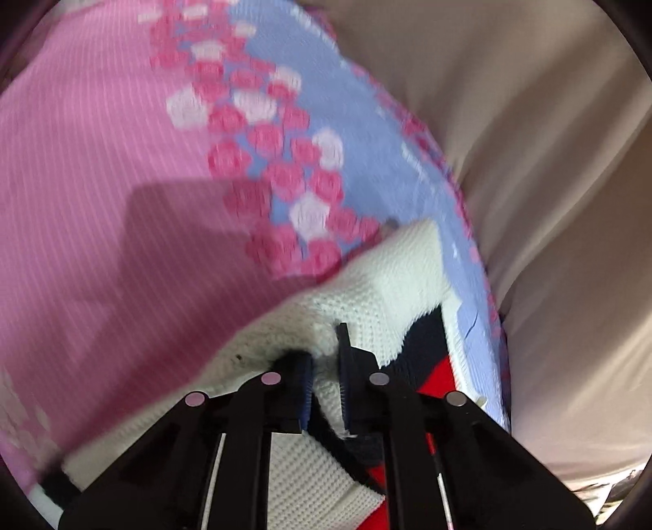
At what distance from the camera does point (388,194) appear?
Roughly 24.0 centimetres.
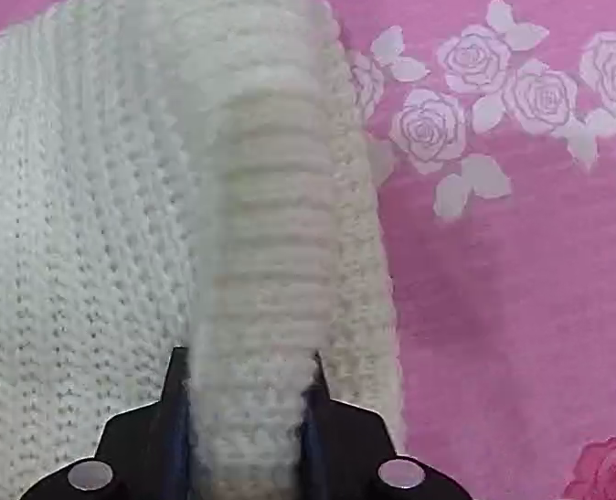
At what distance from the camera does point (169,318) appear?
Roughly 11.8 centimetres.
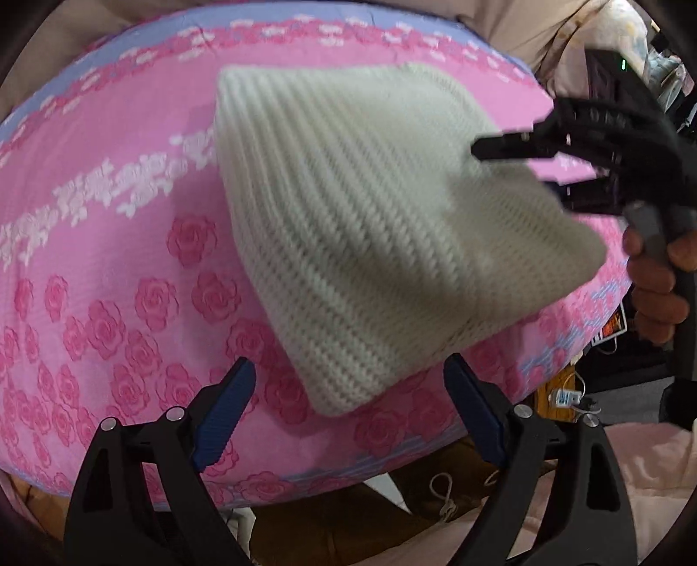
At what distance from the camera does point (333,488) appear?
Roughly 13.0 centimetres.
